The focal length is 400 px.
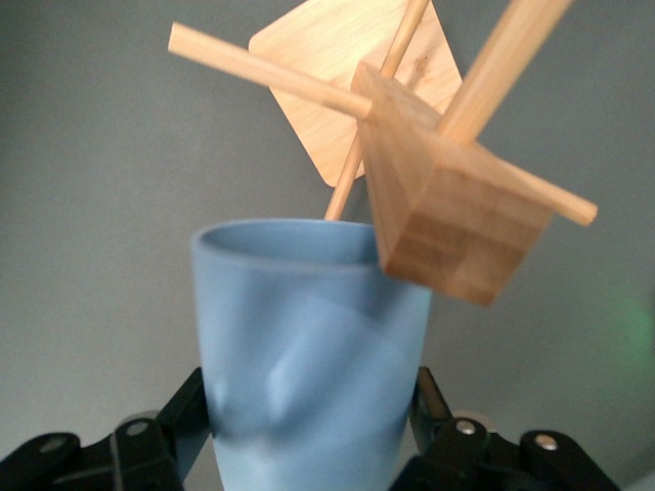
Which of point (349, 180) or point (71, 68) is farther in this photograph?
point (71, 68)

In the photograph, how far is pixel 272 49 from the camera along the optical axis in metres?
0.362

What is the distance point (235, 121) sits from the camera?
15.86 inches

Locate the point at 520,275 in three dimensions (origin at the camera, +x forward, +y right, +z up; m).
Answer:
(0.477, 0.230, -0.035)

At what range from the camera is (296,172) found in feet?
1.398

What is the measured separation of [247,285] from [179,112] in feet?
1.162

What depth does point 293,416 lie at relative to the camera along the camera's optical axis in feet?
0.378

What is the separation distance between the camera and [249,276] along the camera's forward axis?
0.105m

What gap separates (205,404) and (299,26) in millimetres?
333

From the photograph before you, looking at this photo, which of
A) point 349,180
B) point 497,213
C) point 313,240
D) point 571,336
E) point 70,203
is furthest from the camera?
point 571,336

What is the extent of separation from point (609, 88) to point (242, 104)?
0.359 m

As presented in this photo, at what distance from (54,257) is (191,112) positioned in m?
0.263

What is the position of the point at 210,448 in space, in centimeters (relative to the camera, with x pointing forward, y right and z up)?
(64.3, -19.7, -33.0)

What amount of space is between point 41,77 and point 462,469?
488mm

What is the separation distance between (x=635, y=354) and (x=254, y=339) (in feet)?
2.003

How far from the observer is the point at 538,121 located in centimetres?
39.5

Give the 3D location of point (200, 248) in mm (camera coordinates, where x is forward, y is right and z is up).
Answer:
(117, -39, 0)

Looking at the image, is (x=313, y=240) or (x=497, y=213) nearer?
(x=497, y=213)

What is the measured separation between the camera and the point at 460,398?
1.877 ft

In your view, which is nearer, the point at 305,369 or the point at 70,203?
the point at 305,369

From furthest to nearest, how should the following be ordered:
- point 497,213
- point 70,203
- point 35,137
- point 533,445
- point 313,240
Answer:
point 70,203 → point 35,137 → point 313,240 → point 533,445 → point 497,213

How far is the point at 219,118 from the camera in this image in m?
0.402

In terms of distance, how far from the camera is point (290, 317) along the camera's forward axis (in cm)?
10.6
